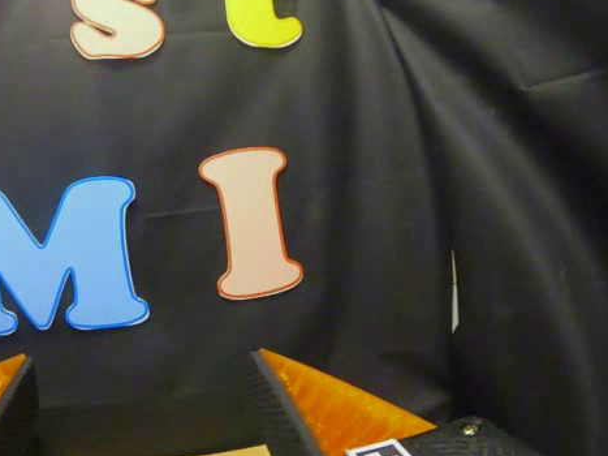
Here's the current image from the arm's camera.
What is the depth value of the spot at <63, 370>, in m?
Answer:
0.577 metres.
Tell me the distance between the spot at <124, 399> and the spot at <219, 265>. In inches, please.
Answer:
12.6 inches.
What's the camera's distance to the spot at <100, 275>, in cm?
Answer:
60.3 centimetres.
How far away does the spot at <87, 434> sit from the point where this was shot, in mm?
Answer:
599 millimetres.
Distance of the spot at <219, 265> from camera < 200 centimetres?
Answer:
Yes.
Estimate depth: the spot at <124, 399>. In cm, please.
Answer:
62.4 centimetres.
